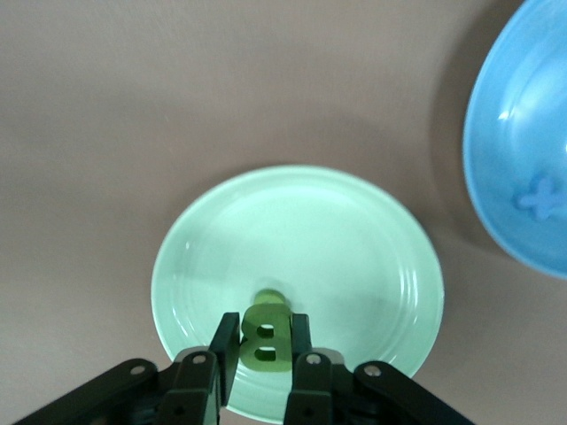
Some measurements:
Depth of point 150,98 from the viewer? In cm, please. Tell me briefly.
The depth is 22 cm.
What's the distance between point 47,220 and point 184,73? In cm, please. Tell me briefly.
roughly 15 cm
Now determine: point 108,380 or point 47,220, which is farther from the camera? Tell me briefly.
It would be point 47,220.
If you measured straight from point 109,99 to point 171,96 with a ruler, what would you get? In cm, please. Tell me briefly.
Estimated: 4 cm.
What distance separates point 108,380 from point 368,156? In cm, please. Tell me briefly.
19 cm
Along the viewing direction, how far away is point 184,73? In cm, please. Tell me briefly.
About 22 cm.
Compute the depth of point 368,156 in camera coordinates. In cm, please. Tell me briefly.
I'd say 23 cm.
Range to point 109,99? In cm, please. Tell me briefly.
Roughly 22 cm from the viewpoint.
